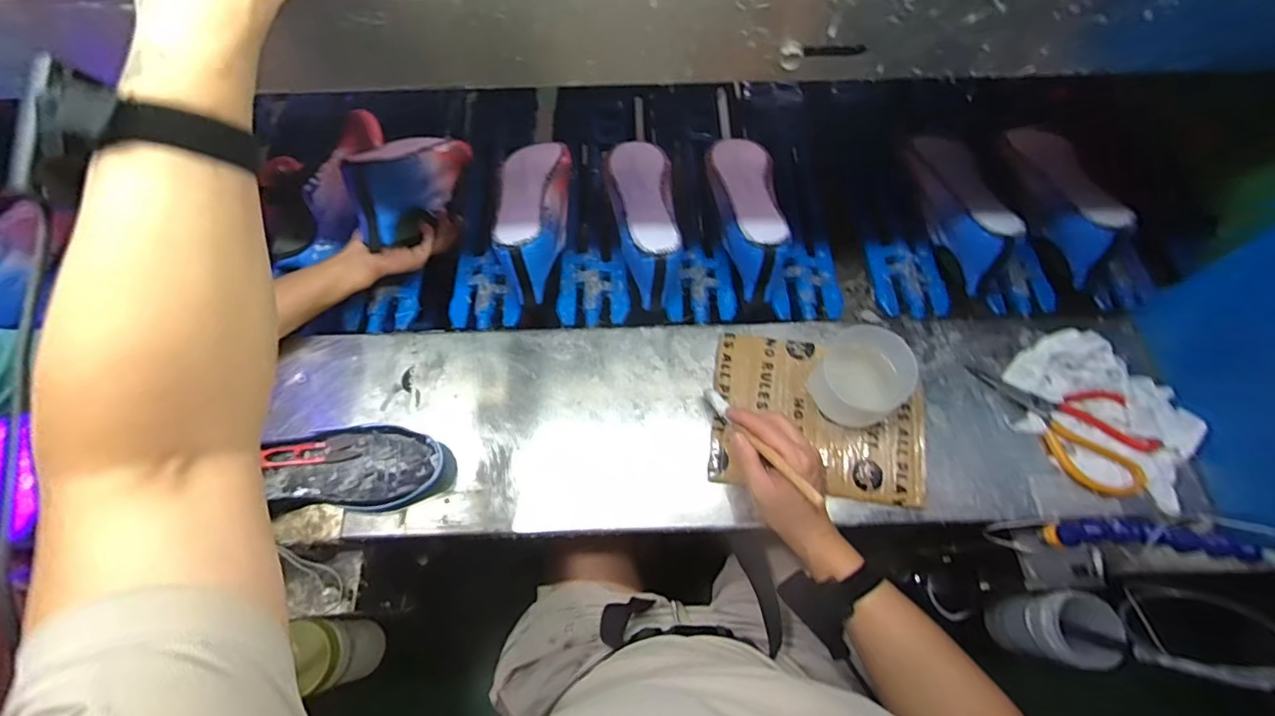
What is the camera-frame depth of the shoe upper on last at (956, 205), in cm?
71.9
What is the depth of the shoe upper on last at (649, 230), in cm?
69.7
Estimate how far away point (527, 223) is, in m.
0.67
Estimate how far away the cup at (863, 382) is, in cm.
58.4
